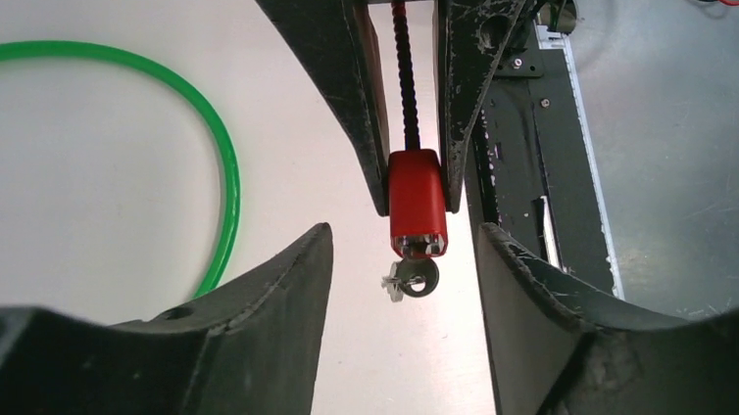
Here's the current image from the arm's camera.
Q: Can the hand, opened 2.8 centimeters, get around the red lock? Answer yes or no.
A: yes
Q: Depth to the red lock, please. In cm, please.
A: 13.9 centimeters
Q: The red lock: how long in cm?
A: 3.6 centimeters
